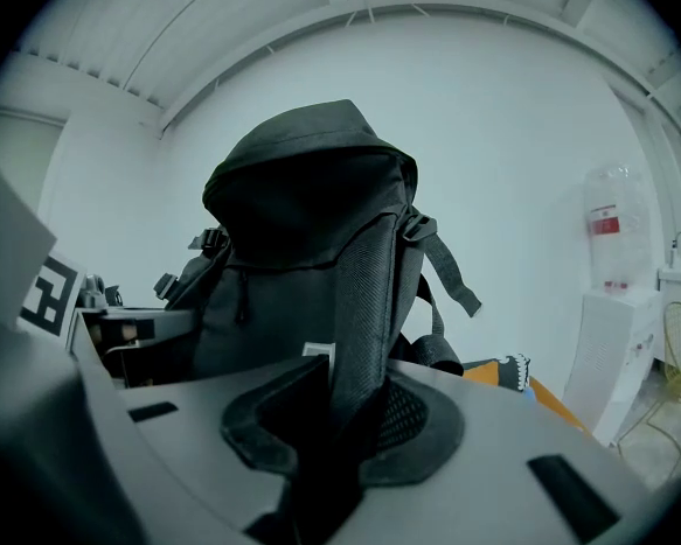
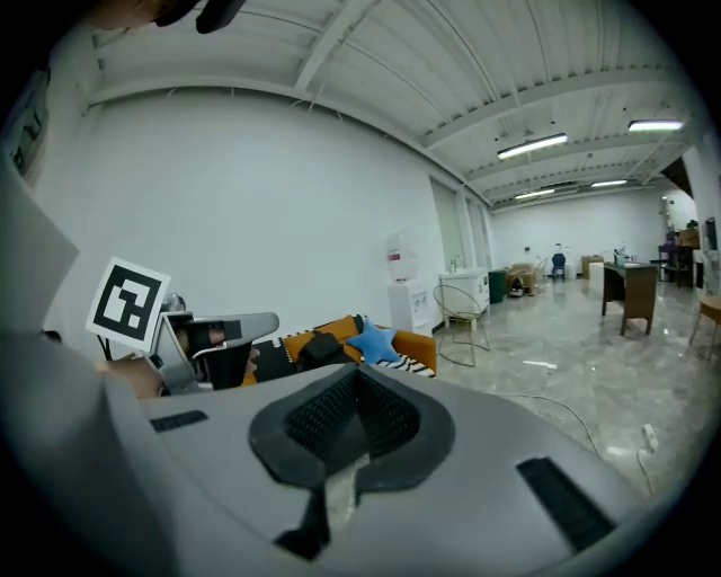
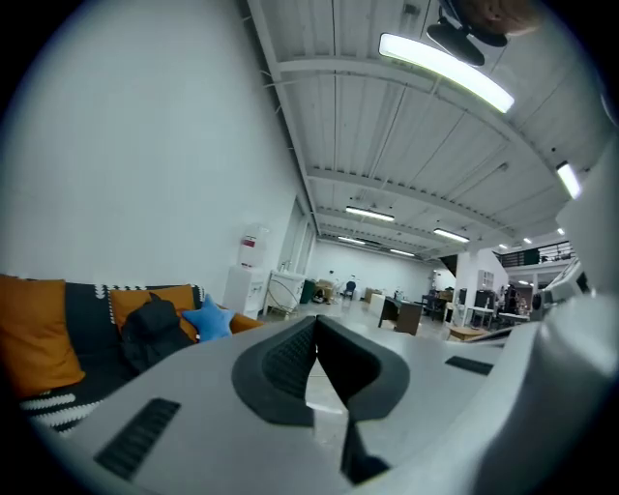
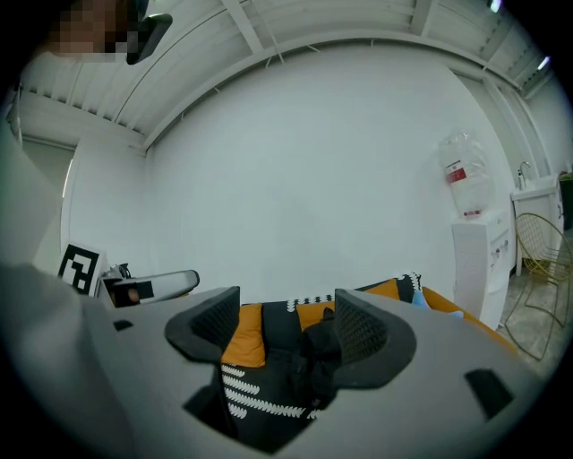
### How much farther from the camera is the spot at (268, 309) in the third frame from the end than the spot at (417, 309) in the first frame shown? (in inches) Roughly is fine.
18 in

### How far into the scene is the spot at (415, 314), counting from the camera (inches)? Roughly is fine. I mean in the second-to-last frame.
approximately 91 in

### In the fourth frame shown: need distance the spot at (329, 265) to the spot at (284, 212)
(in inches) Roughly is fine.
approximately 16 in

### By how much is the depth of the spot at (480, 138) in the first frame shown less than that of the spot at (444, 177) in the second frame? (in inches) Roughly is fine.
94 in

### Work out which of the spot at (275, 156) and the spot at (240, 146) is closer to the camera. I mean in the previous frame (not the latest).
the spot at (240, 146)

